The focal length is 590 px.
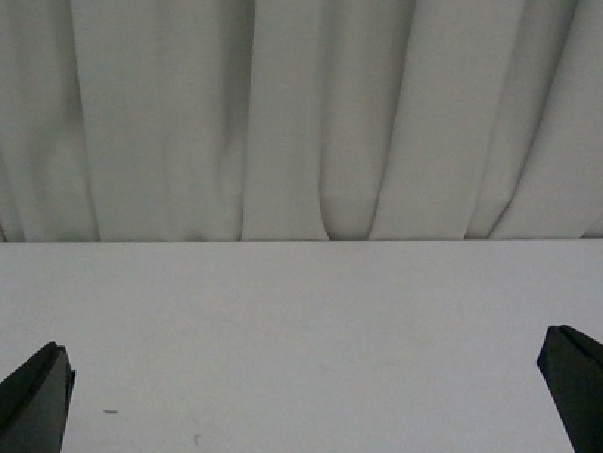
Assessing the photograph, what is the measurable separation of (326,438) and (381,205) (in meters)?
0.244

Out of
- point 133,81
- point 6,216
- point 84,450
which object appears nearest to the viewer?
point 84,450

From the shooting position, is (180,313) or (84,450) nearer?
(84,450)

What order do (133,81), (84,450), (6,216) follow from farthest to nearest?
(6,216) > (133,81) > (84,450)

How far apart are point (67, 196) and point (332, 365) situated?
300 mm

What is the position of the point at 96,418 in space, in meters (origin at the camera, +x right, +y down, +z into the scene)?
(-0.145, 0.136, 0.404)

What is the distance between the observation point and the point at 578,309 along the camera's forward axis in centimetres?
54.7

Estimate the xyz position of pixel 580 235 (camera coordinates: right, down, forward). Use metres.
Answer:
(0.283, 0.009, 0.634)

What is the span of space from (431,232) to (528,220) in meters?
0.097

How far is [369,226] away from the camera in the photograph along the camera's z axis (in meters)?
0.602

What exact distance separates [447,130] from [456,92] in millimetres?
37

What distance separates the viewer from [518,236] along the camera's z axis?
2.066ft

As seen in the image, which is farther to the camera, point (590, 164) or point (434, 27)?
point (590, 164)

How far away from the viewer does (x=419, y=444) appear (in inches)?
16.10

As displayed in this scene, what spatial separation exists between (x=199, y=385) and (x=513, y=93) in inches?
14.01

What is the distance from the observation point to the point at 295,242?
60.5cm

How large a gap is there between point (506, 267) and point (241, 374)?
0.952 feet

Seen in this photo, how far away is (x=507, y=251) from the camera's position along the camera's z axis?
0.616 metres

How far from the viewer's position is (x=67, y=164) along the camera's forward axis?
1.744ft

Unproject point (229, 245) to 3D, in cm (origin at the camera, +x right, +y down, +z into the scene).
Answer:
(-7.4, 1.9, 59.6)

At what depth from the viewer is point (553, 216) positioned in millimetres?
610

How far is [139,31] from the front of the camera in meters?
0.443
